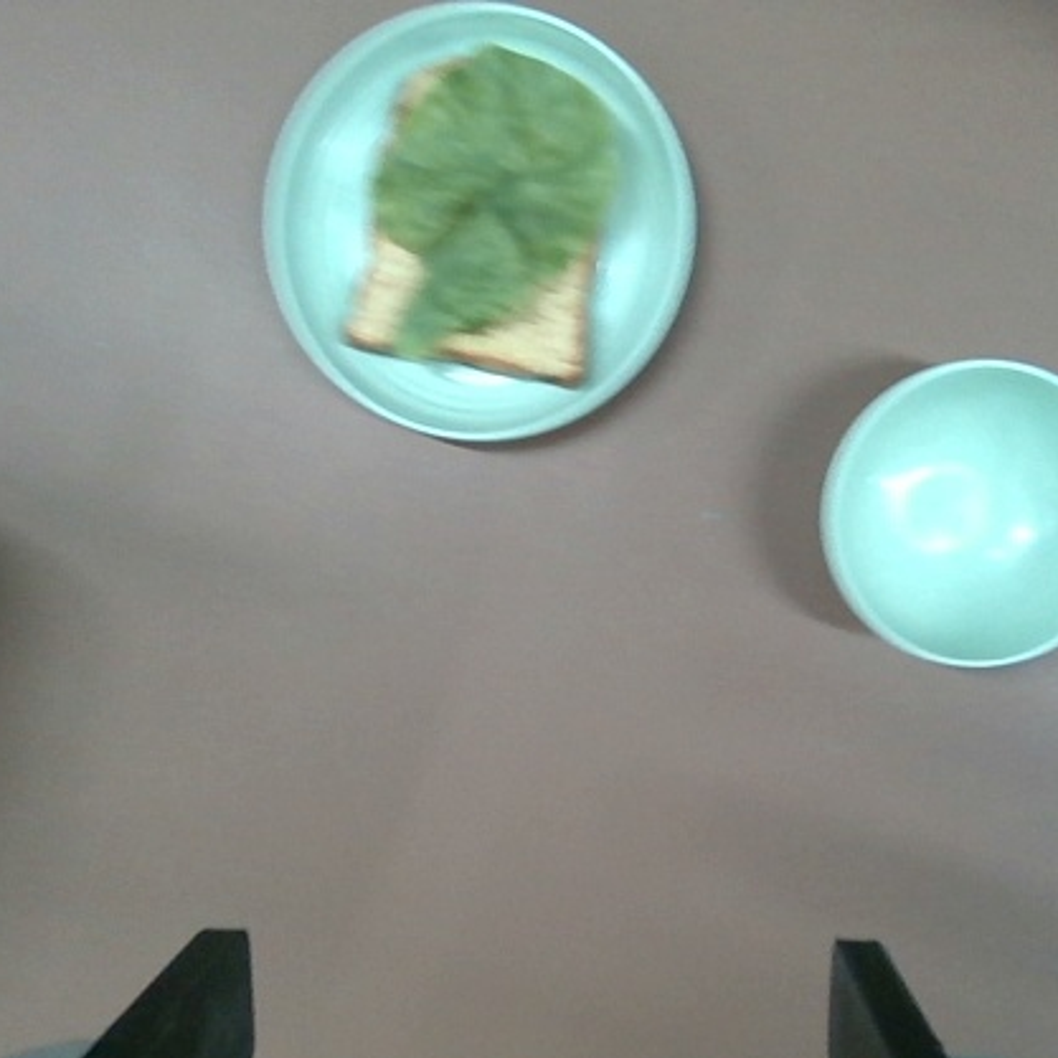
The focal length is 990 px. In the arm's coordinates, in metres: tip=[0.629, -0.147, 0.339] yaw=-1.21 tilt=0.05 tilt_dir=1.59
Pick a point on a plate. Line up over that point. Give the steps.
Plate: pixel (318, 191)
Going straight down, the gripper lands at: (616, 693)
Error right in the picture ≈ -0.136 m
Error up in the picture ≈ 0.248 m
Picture right, in the arm's axes = (cos(yaw), sin(yaw)) = (cos(-1.21), sin(-1.21)) = (0.353, -0.936)
Picture up, in the arm's axes = (-sin(yaw), cos(yaw)) = (0.936, 0.353)
Move = error right × picture right + error up × picture up = -0.136 × (0.353, -0.936) + 0.248 × (0.936, 0.353) = (0.184, 0.215) m
Target = tip + move = (0.629, -0.147) + (0.184, 0.215) = (0.813, 0.068) m
Distance to move = √(0.184² + 0.215²) = 0.283 m
Lined up to begin with (within 0.02 m)? 0.283 ≥ 0.02, so no
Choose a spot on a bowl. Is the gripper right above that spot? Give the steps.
Bowl: pixel (983, 496)
Going straight down, the gripper lands at: (616, 693)
Error right in the picture ≈ 0.178 m
Error up in the picture ≈ 0.095 m
Picture right, in the arm's axes = (cos(yaw), sin(yaw)) = (cos(-1.21), sin(-1.21)) = (0.353, -0.936)
Picture up, in the arm's axes = (-sin(yaw), cos(yaw)) = (0.936, 0.353)
Move = error right × picture right + error up × picture up = 0.178 × (0.353, -0.936) + 0.095 × (0.936, 0.353) = (0.152, -0.133) m
Target = tip + move = (0.629, -0.147) + (0.152, -0.133) = (0.781, -0.280) m
Distance to move = √(0.152² + (-0.133)²) = 0.202 m
Lined up (within 0.02 m)? 0.202 ≥ 0.02, so no
